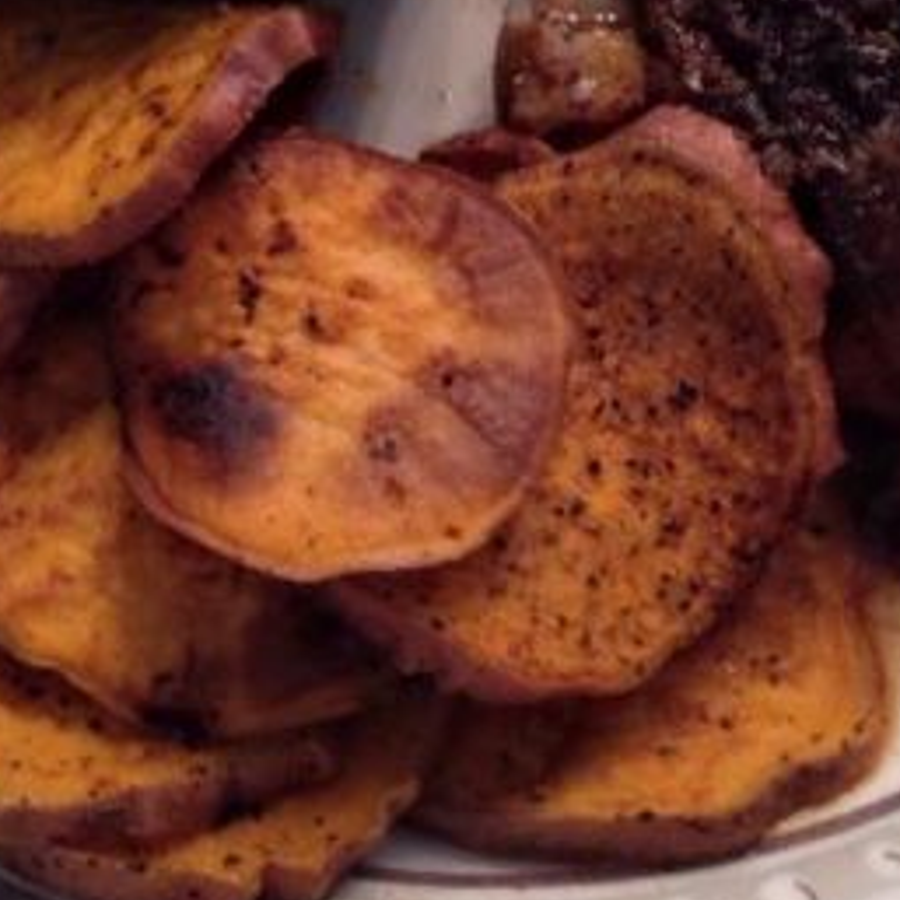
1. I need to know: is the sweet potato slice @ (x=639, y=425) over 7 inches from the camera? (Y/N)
Y
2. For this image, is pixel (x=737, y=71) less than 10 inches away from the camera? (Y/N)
N
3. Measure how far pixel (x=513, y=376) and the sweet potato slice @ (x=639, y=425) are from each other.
0.8 inches
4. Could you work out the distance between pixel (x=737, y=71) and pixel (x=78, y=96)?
2.9 inches
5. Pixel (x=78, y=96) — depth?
16.0 inches
